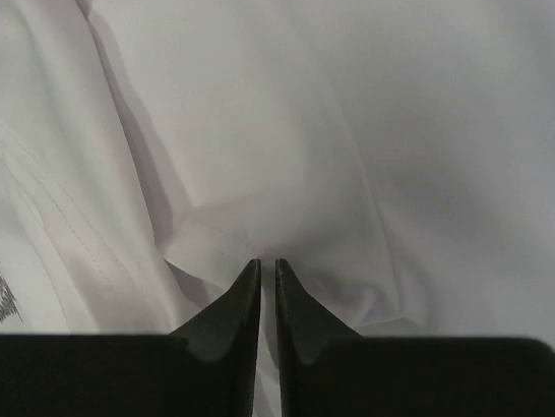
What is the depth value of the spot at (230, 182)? 6.1 inches
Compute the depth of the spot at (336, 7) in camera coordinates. 5.4 inches
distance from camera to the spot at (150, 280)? 6.0 inches
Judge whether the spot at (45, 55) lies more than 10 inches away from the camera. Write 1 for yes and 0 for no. 0
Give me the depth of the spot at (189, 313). 6.2 inches
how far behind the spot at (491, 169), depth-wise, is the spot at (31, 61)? 1.0 inches
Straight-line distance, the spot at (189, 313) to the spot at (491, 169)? 4.7 inches
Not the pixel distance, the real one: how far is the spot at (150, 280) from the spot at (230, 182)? 1.9 inches
